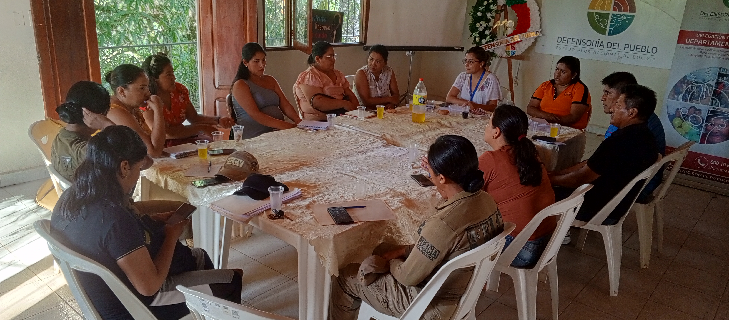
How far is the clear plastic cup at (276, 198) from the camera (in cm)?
191.0
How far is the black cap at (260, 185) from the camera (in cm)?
200.2
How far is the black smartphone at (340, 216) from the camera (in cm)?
186.6
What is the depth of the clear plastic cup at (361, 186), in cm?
209.6
